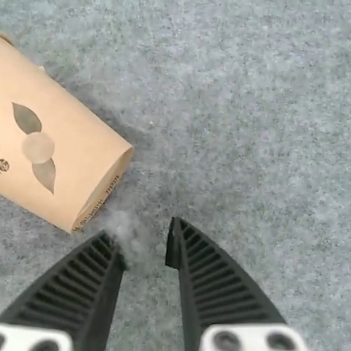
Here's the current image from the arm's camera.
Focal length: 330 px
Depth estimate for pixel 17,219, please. approximately 18.3 centimeters
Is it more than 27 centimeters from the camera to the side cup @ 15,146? no
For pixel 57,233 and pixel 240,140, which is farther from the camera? pixel 240,140
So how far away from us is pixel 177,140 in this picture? approximately 21.3 centimeters
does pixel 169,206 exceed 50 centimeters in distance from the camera no
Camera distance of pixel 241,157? approximately 21.4 centimeters
